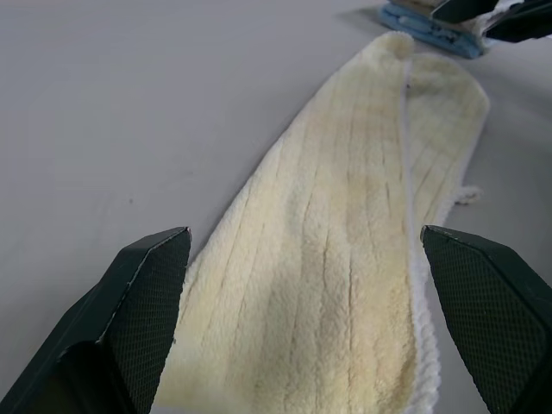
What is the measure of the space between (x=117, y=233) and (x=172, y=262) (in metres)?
0.121

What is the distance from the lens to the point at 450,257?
0.087m

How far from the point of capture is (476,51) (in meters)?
0.468

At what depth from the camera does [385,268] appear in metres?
0.180

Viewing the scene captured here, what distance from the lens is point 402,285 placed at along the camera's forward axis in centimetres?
18.1

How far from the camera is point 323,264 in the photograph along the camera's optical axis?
181 mm

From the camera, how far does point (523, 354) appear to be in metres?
0.061

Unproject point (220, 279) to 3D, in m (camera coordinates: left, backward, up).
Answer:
(0.027, -0.168, -0.034)

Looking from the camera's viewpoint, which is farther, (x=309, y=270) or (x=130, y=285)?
(x=309, y=270)

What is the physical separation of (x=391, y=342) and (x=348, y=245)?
5.2 cm

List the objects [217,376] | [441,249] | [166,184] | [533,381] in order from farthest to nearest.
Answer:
[166,184]
[217,376]
[441,249]
[533,381]

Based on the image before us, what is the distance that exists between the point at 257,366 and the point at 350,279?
0.200ft

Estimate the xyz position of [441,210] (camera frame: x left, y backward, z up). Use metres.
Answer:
(-0.112, -0.230, -0.001)

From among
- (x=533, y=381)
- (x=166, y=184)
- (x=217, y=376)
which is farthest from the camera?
(x=166, y=184)

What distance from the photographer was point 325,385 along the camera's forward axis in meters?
0.147

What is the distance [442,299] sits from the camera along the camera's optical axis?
9.0cm

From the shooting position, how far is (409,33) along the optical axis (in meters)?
0.505

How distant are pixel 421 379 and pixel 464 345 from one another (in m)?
0.088

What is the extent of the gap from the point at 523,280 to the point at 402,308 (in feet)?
0.378

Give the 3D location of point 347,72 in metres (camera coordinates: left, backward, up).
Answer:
(-0.079, -0.375, 0.151)

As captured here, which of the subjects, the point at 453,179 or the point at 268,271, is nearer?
the point at 268,271

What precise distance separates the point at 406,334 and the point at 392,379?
0.025 m

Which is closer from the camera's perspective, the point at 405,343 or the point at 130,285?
the point at 130,285
